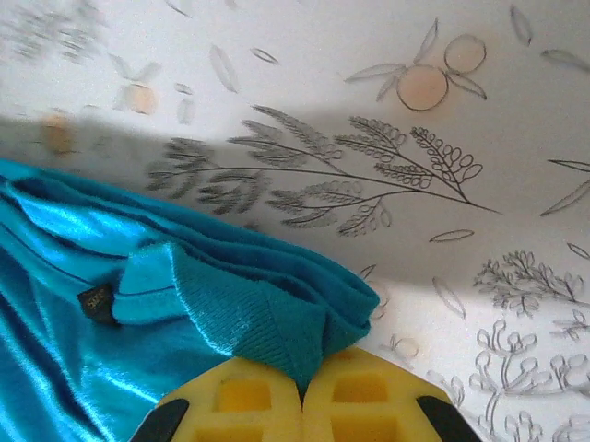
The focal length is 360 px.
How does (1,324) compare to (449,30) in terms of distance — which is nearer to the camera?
(449,30)

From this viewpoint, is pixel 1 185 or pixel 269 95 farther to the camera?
pixel 1 185

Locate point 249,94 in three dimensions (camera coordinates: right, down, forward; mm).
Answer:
(-14, -37, 104)

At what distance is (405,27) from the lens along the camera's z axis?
0.273 ft

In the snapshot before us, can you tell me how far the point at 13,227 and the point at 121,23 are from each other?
0.086 metres

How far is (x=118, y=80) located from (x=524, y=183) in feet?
0.413

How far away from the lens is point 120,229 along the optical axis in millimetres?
114

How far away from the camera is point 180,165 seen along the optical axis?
0.402 feet

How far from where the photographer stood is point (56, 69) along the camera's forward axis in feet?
0.426

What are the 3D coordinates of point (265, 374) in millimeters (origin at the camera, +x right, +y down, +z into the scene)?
(-7, 31, 72)

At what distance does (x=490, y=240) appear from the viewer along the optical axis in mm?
92

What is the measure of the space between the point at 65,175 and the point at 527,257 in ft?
0.511

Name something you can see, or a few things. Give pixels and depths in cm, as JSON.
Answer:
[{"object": "t-shirt", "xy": [267, 318], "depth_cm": 7.4}, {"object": "small dark label", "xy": [92, 300], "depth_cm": 12.4}]

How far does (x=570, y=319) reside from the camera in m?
0.090

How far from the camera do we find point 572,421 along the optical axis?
0.325 ft

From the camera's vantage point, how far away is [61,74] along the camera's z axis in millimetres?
130
